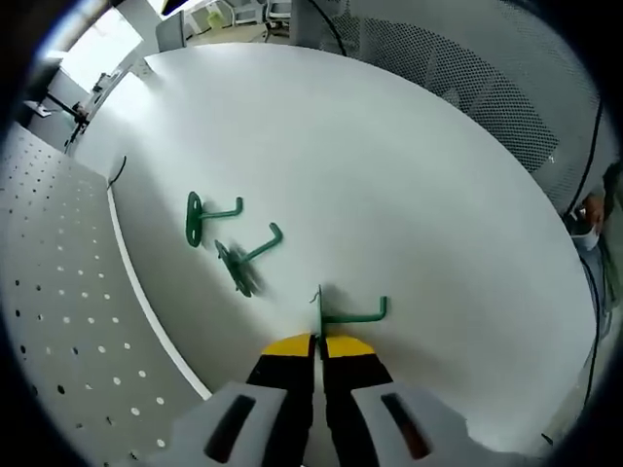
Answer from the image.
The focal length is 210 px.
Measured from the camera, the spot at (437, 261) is 0.119 m away.
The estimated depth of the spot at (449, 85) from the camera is 0.219 m.
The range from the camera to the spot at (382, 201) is 0.133 m.
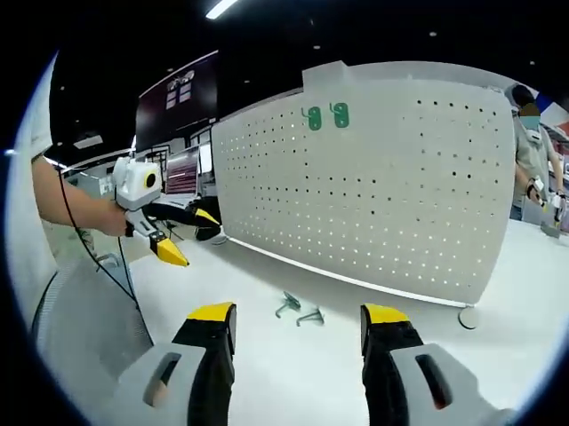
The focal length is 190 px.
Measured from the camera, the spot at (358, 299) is 0.306 m away.
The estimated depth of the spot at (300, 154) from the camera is 0.341 m.
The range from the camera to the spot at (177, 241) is 0.596 m.
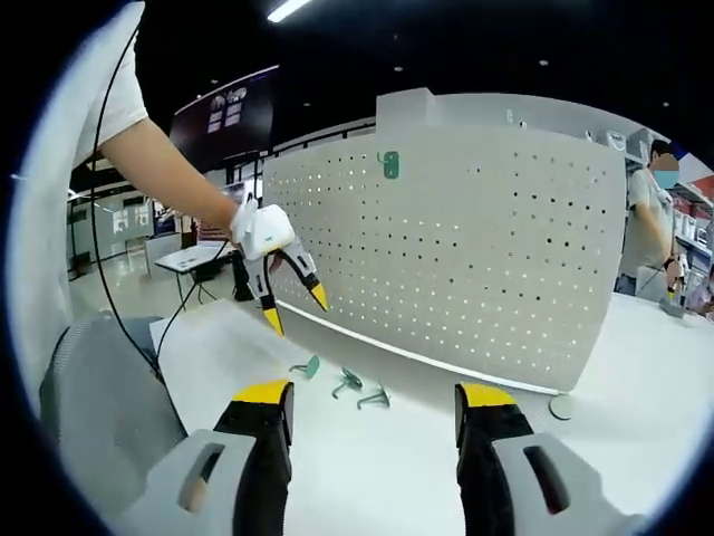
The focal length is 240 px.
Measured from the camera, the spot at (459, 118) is 2.236 m away.
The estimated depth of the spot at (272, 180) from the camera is 0.500 m.
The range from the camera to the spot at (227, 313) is 0.521 m.
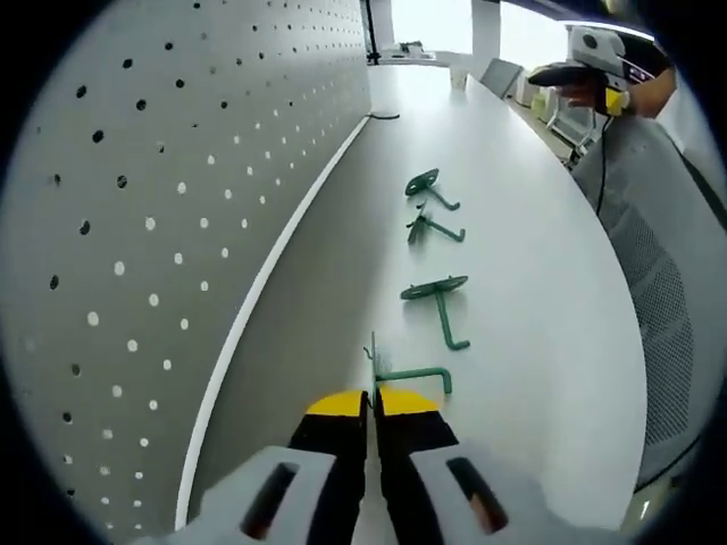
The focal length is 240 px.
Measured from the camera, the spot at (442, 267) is 0.171 m away.
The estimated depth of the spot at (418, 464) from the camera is 0.052 m.
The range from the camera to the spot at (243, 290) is 0.155 m.
